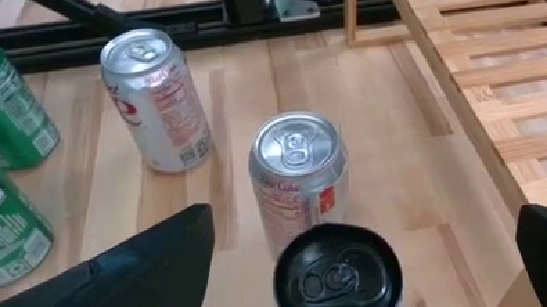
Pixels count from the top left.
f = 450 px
Input: If the camera's view of one object were obstructed by the other after lining them up, which would be getting obstructed, the black-topped can near (338, 300) or the silver can near (298, 183)?
a) the black-topped can
b) the silver can
Output: b
Input: If the robot must leave behind whichever item appears nearer the top of the photo, which of the silver can near (298, 183) or the black-topped can near (338, 300) does it take?
a) the black-topped can
b) the silver can
Output: a
